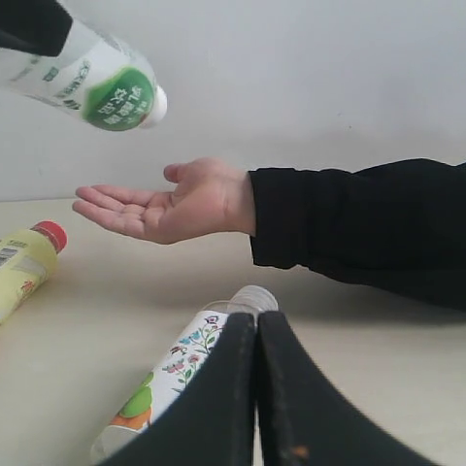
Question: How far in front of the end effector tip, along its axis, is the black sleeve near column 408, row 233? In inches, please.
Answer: 9.7 in

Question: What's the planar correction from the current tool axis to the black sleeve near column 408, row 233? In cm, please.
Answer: 12.6 cm right; 7.3 cm down

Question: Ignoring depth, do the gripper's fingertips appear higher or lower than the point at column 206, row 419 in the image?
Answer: higher

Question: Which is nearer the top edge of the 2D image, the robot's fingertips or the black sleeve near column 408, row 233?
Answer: the black sleeve near column 408, row 233

